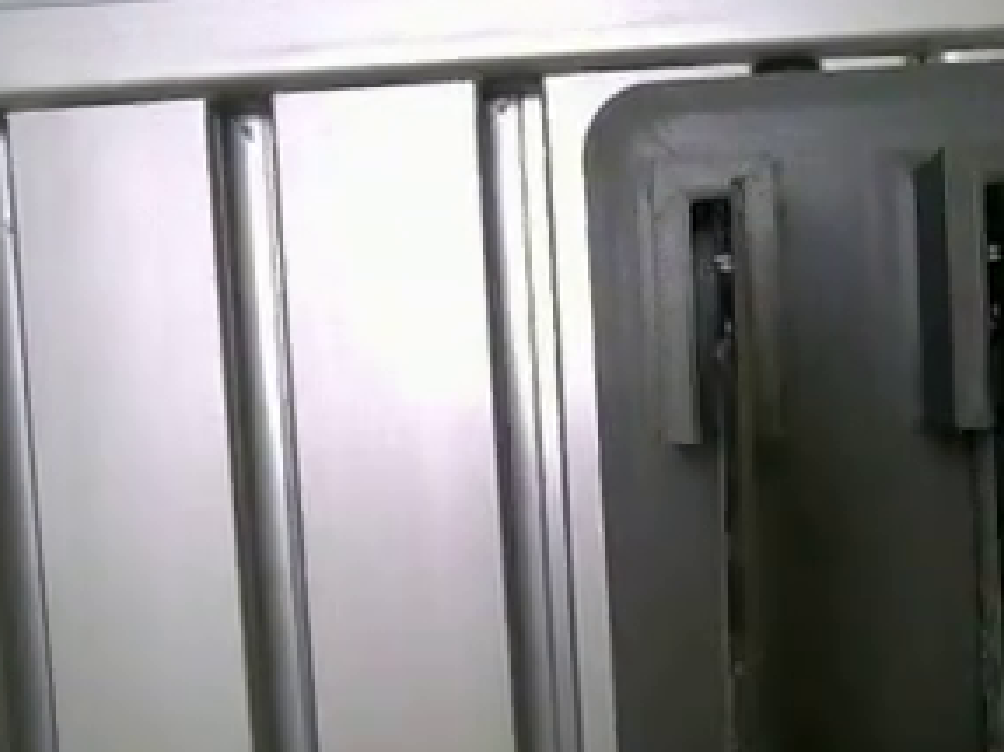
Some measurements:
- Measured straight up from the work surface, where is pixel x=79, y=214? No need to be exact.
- 0 cm
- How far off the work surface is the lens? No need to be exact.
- 20 cm
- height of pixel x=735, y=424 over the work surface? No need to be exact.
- 3 cm
